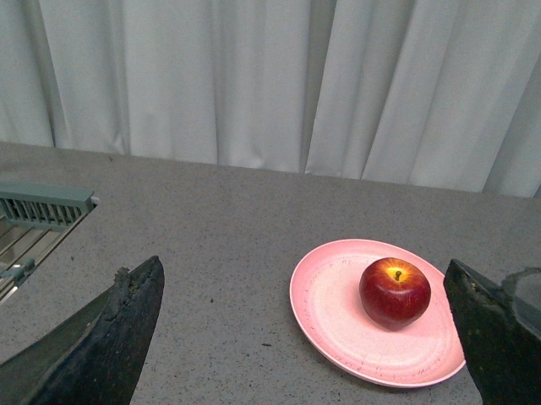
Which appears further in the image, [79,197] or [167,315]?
[79,197]

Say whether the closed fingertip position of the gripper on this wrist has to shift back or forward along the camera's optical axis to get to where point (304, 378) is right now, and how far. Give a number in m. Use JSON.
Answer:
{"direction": "forward", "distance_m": 0.261}

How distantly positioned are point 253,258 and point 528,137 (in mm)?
613

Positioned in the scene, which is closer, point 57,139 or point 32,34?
point 32,34

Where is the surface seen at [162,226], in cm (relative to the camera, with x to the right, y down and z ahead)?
(-18.2, 3.2, 57.3)

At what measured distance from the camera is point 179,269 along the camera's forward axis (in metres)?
0.490

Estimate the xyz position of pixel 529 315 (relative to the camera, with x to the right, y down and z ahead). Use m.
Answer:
(0.057, 0.024, 0.074)

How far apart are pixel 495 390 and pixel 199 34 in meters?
0.687

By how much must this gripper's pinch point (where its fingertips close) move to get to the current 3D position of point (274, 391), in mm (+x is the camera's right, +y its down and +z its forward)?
(-6, 173, 249)

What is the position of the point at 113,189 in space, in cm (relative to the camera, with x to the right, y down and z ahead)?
(-30.8, -3.6, 66.2)

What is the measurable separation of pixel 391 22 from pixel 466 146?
28.9 cm

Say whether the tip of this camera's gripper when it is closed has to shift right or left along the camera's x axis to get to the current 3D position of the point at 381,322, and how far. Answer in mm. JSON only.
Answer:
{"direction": "right", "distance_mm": 123}

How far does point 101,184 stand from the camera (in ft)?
2.224

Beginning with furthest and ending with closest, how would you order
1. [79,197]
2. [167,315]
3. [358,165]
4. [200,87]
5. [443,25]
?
1. [358,165]
2. [200,87]
3. [79,197]
4. [443,25]
5. [167,315]

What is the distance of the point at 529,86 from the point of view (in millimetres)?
630

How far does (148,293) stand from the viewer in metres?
0.086

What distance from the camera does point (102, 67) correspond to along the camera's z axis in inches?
27.50

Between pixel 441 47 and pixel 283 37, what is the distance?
0.278 meters

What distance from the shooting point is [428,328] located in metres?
0.416

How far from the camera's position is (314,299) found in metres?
0.448

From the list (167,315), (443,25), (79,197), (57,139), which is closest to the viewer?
(167,315)

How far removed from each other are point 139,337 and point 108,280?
433mm

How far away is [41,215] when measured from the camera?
65.5cm

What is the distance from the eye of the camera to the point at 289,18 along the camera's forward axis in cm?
59.5

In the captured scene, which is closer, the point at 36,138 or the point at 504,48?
the point at 504,48

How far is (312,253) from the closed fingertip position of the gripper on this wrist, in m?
0.396

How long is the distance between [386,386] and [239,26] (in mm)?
614
